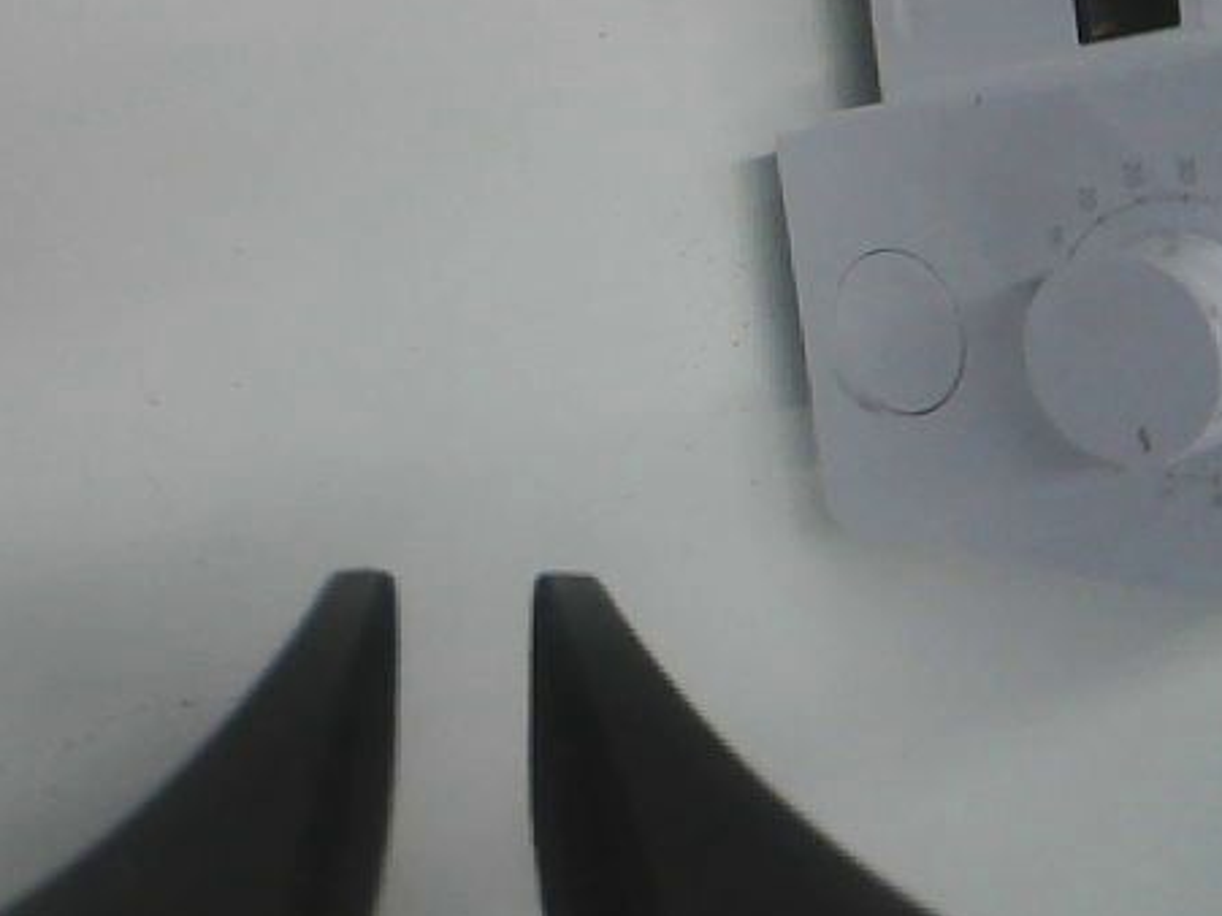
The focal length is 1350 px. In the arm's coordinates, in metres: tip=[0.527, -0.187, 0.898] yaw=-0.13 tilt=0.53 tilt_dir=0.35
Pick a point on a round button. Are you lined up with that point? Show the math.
Round button: at (898, 326)
Spot straight below the gripper: (94, 400)
Gap right in the image: about 0.157 m
Gap up in the image: about 0.009 m
Image right, in the arm's axes = (cos(yaw), sin(yaw)) = (cos(-0.13), sin(-0.13)) = (0.992, -0.130)
Image up, in the arm's axes = (-sin(yaw), cos(yaw)) = (0.130, 0.992)
Move = gap right * image right + gap up * image up = 0.157 * (0.992, -0.130) + 0.009 * (0.130, 0.992) = (0.157, -0.011) m
Goal = tip + move = (0.527, -0.187) + (0.157, -0.011) = (0.684, -0.198) m
Distance to move = sqrt(0.157^2 + (-0.011)^2) = 0.157 m
Lined up (within 0.02 m)? 0.157 >= 0.02, so no
